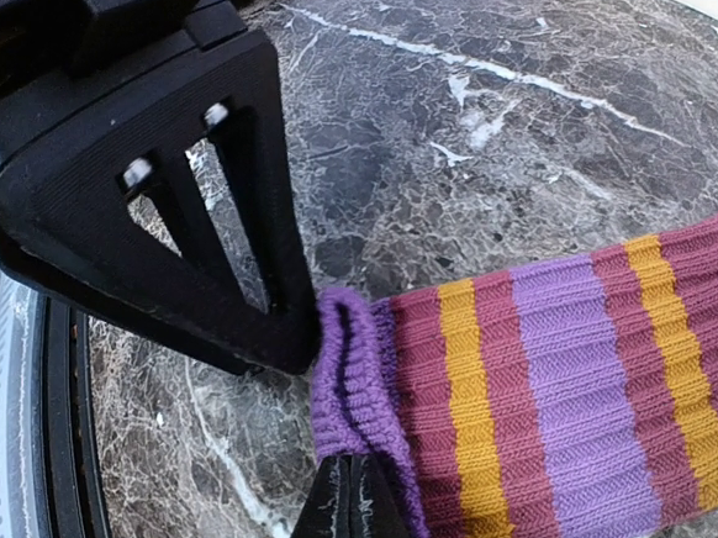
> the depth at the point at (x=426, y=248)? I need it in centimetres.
The point at (x=426, y=248) lies at roughly 12.6 centimetres from the camera.
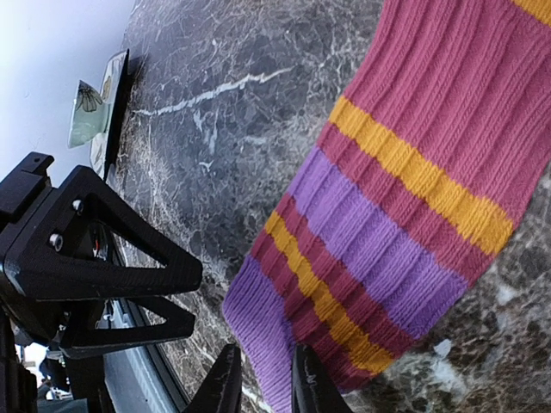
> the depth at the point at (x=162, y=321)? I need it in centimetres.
The point at (x=162, y=321) lies at roughly 23.9 centimetres from the camera.
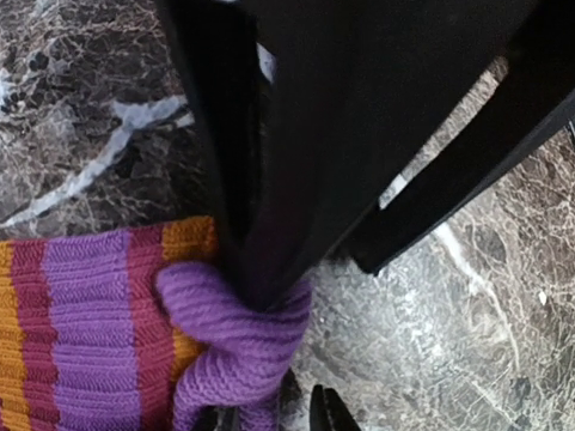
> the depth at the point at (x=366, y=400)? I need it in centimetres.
The point at (x=366, y=400) lies at roughly 11.0 centimetres from the camera.
